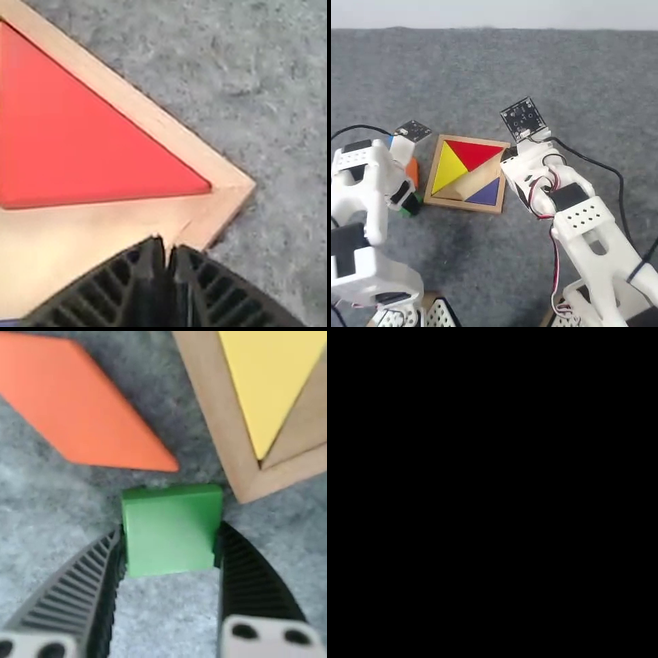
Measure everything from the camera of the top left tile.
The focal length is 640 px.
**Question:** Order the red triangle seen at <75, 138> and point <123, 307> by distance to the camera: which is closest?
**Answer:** point <123, 307>

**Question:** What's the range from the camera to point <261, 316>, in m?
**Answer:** roughly 0.105 m

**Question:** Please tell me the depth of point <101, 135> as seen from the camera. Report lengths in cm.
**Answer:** roughly 21.9 cm

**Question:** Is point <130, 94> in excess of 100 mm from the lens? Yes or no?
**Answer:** yes

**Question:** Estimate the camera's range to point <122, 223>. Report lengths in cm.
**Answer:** roughly 21.3 cm

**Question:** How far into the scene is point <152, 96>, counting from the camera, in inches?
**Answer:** roughly 9.2 in

